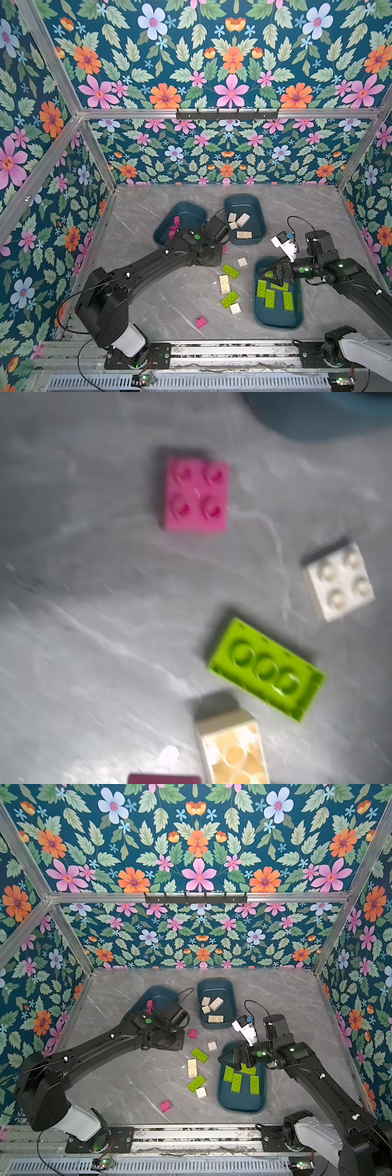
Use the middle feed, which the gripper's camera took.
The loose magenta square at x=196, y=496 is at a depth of 18 cm.
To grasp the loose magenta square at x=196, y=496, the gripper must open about 3 cm.
